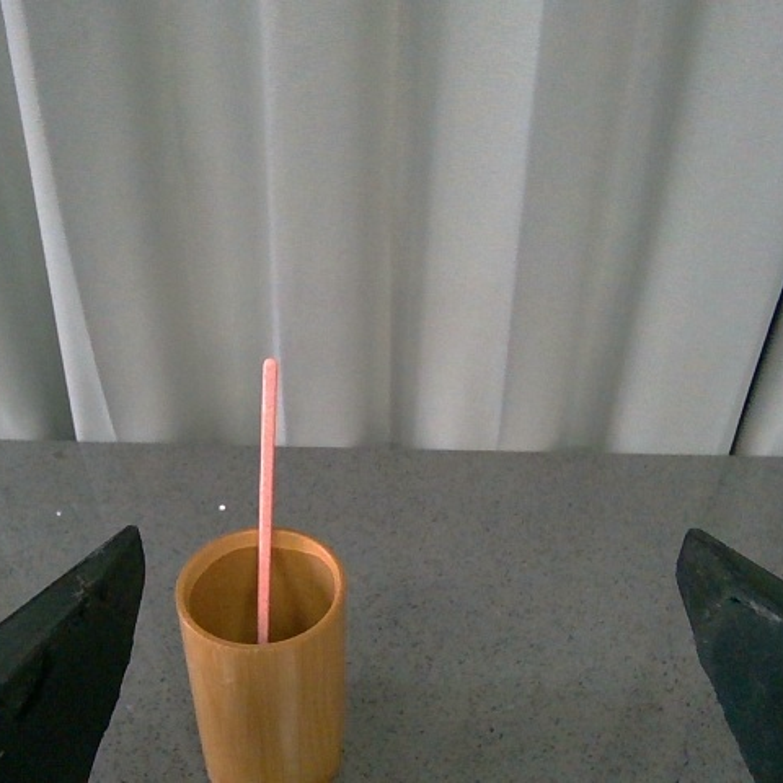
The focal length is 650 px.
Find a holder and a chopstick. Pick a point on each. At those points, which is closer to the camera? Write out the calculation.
Holder: at (265, 669), depth ≈ 28.6 cm
Chopstick: at (266, 490), depth ≈ 33.6 cm
Compare the depths: 28.6 < 33.6
Answer: holder
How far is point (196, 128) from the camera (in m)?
0.534
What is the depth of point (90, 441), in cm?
65.4
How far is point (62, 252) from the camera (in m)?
0.538
